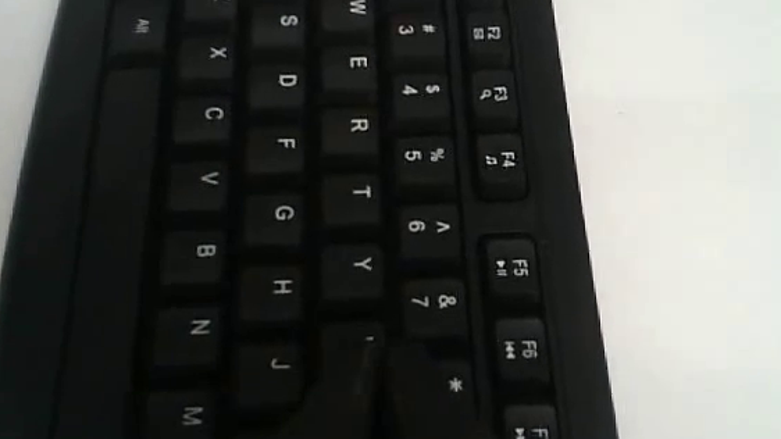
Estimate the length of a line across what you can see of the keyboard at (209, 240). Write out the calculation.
Physical span: about 14.2 cm
Edges: (4, 266), (579, 195)
Span in the image = sqrt((579 - 4)^2 + (266 - 195)^2) = 579 px
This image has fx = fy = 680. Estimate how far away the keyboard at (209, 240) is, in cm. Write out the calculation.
Distance from the camera = focal length * physical span / span in the image = 680 * 14.2 / 579 = 16.7 cm
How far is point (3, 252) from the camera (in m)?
0.183
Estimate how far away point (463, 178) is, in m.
0.171
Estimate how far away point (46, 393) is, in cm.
15.5
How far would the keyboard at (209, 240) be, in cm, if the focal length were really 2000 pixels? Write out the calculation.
Distance from the camera = focal length * physical span / span in the image = 2000 * 14.2 / 579 = 49.1 cm
